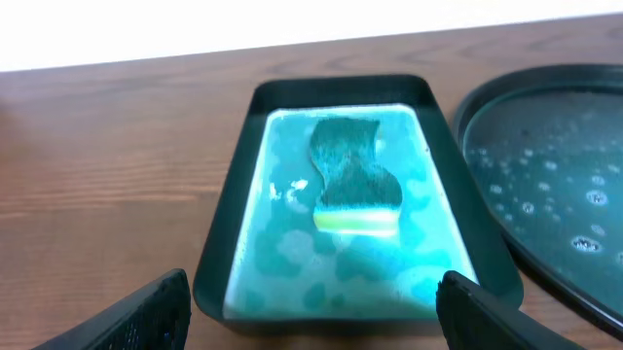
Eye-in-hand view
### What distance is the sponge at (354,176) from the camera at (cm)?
About 25.0 centimetres.

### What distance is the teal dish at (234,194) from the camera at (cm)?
About 26.2 centimetres.

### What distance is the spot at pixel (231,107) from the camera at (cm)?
About 39.9 centimetres.

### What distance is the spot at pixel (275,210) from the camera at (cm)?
About 26.7 centimetres.

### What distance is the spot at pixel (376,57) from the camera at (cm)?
About 47.7 centimetres.

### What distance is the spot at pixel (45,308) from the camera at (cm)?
About 21.9 centimetres.

